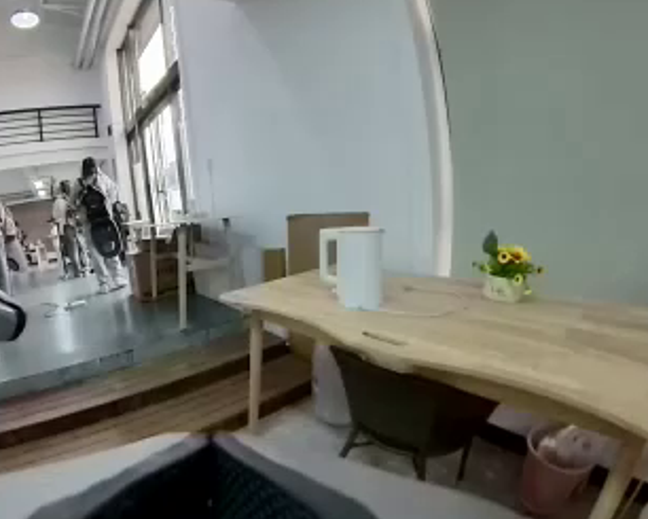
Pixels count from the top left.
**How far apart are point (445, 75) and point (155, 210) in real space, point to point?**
4.78 m

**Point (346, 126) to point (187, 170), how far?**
2.55 m

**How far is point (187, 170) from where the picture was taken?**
3.56 m

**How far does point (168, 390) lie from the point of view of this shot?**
1.50 m

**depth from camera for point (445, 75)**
1.48 m

